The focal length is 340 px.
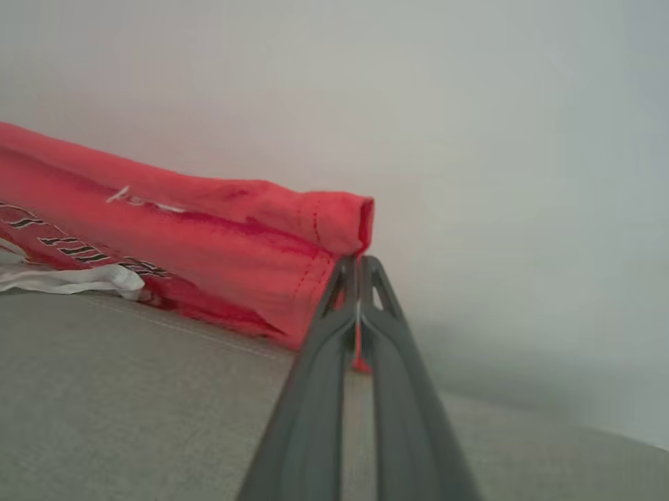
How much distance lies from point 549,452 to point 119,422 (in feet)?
1.071

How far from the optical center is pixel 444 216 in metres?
0.256

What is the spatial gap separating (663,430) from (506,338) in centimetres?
25.4

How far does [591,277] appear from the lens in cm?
25.7

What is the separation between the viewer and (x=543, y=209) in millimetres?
233

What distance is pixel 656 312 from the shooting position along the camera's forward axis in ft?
0.867

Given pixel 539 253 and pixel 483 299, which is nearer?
pixel 539 253

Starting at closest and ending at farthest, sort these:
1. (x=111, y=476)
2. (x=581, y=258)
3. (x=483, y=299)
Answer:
1. (x=111, y=476)
2. (x=581, y=258)
3. (x=483, y=299)

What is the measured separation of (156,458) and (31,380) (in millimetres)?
120

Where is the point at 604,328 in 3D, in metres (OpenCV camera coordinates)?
(0.242, 0.070, 0.288)

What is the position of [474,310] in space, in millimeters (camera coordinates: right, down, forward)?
(129, 56, 309)

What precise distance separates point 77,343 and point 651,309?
0.483 meters

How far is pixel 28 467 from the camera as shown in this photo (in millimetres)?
200

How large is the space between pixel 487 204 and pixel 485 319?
12.5 centimetres

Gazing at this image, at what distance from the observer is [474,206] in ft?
0.805

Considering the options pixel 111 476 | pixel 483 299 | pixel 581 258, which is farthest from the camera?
pixel 483 299

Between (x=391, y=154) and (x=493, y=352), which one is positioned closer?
(x=391, y=154)

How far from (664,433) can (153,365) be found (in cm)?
55.8

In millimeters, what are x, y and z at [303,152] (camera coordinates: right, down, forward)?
(-24, -78, 272)

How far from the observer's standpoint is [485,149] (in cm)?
23.7

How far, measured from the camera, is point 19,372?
0.257 metres

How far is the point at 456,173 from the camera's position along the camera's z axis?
0.797ft

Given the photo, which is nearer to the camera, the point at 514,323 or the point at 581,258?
the point at 581,258
